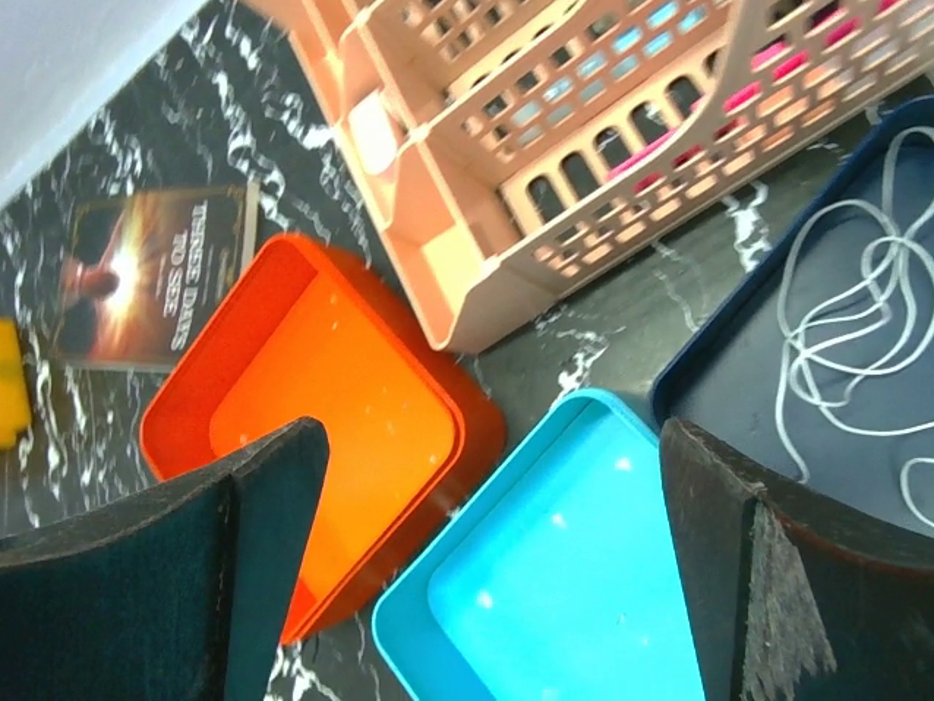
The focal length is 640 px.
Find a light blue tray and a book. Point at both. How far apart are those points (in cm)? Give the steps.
Light blue tray: pixel (532, 612), depth ≈ 36.0 cm
Book: pixel (161, 248), depth ≈ 49.6 cm
Offset in the image plane ≈ 37.0 cm
Depth offset = 49.6 − 36.0 = 13.6 cm
Total distance = √(offset in the image plane² + depth offset²) = √(37.0² + 13.6²) = 39.4 cm
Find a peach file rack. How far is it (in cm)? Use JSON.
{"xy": [574, 116], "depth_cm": 35.5}
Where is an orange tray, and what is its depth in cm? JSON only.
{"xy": [312, 349], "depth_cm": 43.6}
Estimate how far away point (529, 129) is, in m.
0.352
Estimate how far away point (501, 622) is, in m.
0.367
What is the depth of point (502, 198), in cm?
38.4
